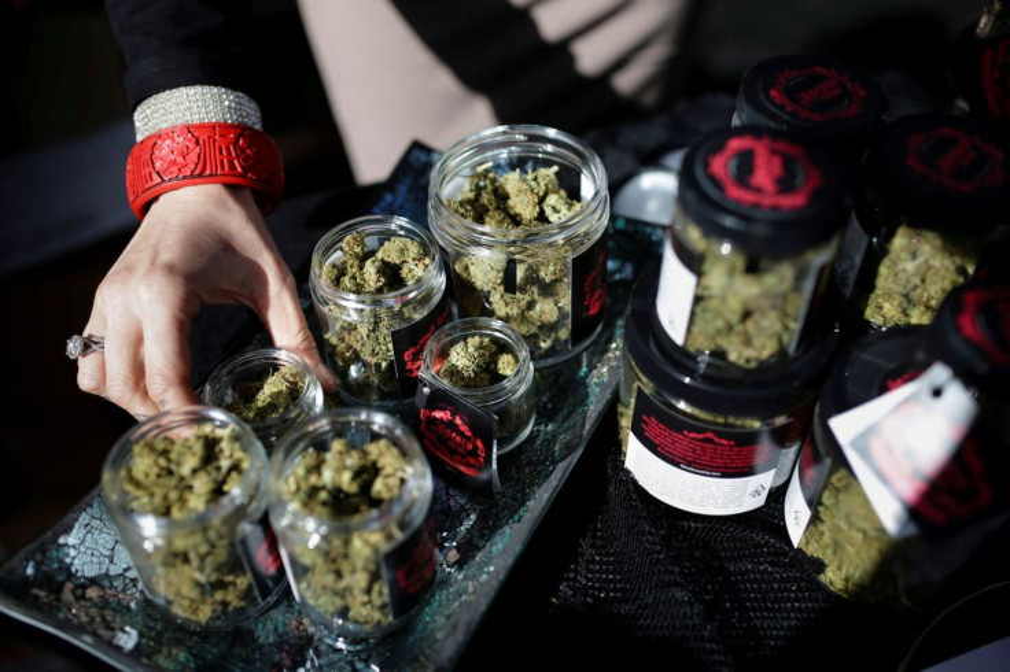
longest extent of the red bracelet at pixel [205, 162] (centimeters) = 7
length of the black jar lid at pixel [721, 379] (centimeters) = 8
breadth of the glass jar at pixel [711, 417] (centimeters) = 8
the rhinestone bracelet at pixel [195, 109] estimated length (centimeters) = 6
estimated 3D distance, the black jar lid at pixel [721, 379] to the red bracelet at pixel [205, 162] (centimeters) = 27
